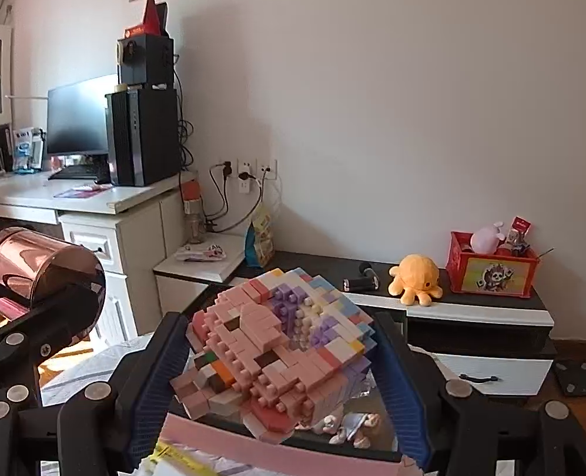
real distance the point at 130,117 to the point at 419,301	119.2cm.
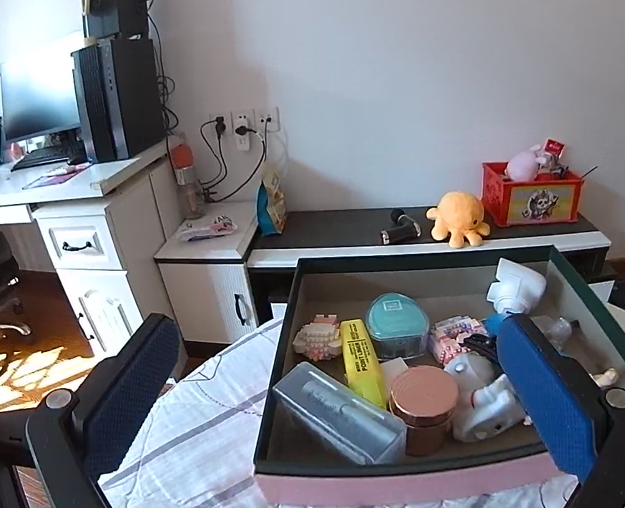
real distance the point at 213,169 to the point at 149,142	27.2cm.
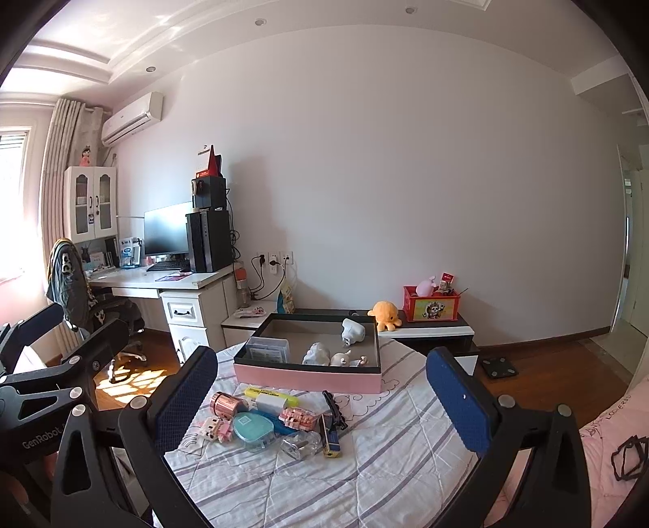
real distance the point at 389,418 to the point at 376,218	131.9cm.
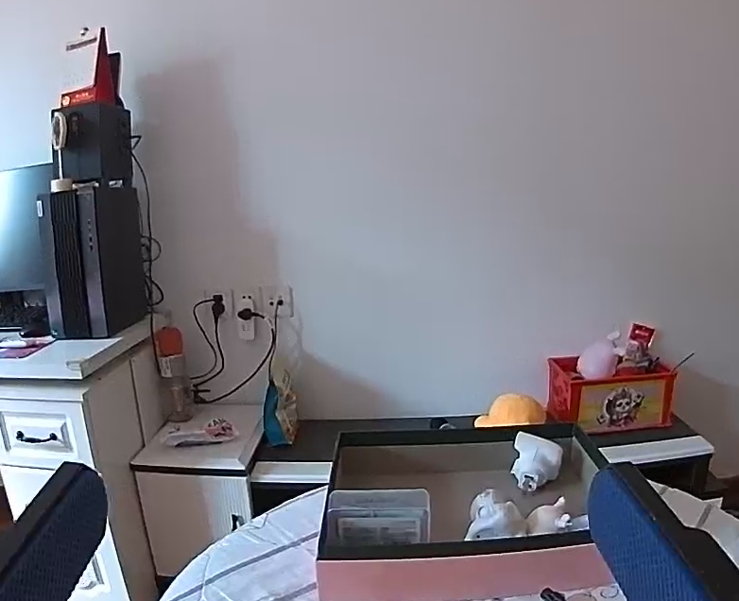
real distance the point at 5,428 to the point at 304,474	71.1cm.
